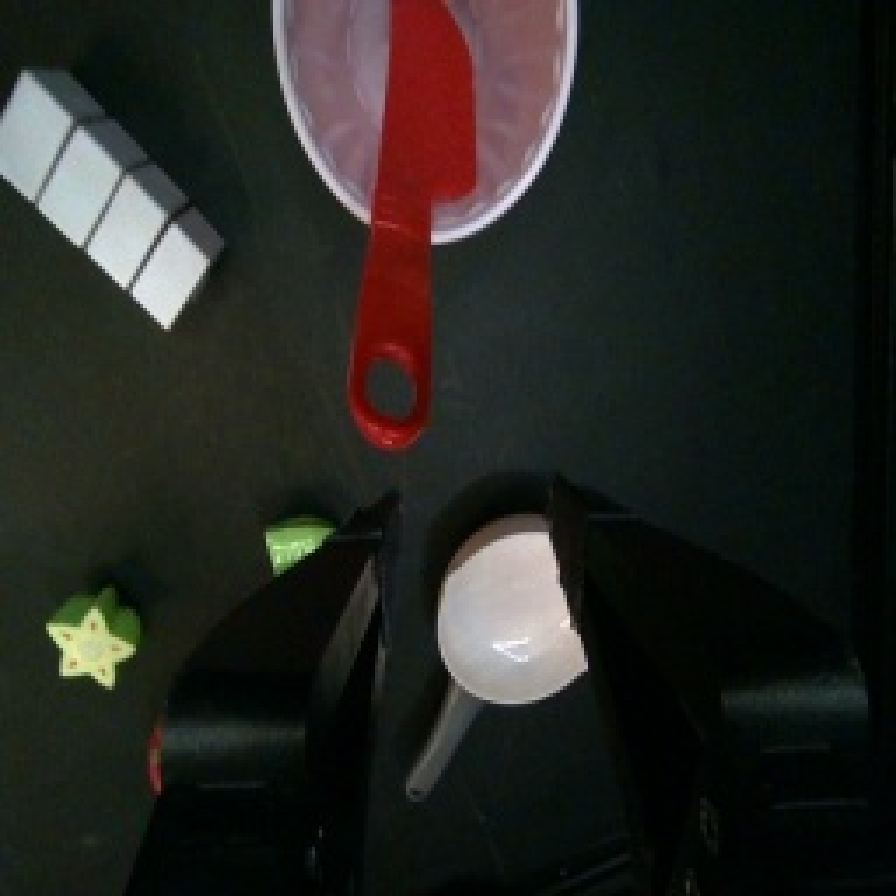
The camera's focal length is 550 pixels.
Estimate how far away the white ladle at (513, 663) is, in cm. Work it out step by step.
Physical size ≈ 11.0 cm
Edge pixels: (437, 650), (575, 675)
Apparent size = √((575 − 437)² + (675 − 650)²) = 140 px
Distance from the camera = focal length × physical size ÷ apparent size = 550 × 11.0 ÷ 140 = 43.2 cm
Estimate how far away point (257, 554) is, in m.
0.40
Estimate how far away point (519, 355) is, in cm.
37.5
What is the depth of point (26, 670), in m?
0.40
